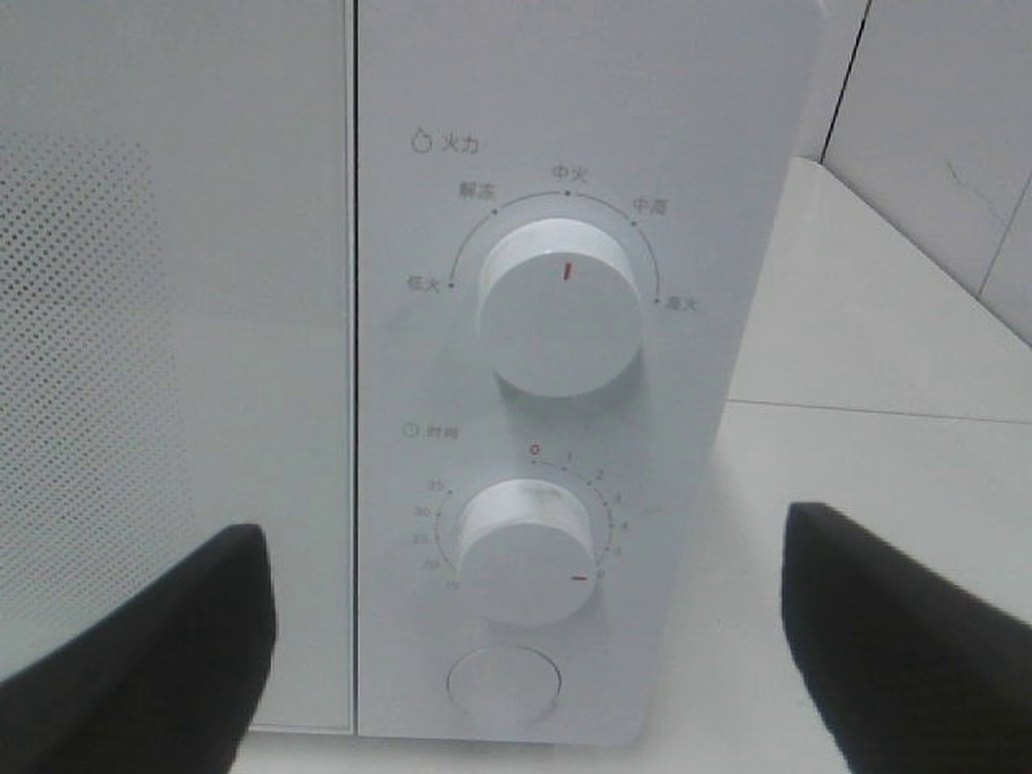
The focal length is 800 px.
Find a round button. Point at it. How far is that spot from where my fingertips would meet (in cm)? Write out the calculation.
Where the fingertips would meet: pixel (550, 629), depth ≈ 11.6 cm
Round button: pixel (505, 682), depth ≈ 25.5 cm
Ahead = object depth - fingertip depth = 25.5 - 11.6 = 13.9 cm
Right of the fingertips ≈ -0.8 cm
Down from the fingertips ≈ 6.3 cm
Straight-line distance = √(ahead² + right² + down²) = √(13.9² + (-0.8)² + 6.3²) = 15.3 cm
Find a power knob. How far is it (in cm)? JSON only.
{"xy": [566, 308], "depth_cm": 17.3}
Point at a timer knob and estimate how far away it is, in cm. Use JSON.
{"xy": [523, 550], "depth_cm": 20.6}
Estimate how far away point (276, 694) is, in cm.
25.5
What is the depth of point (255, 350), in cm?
19.6
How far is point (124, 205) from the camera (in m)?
0.178
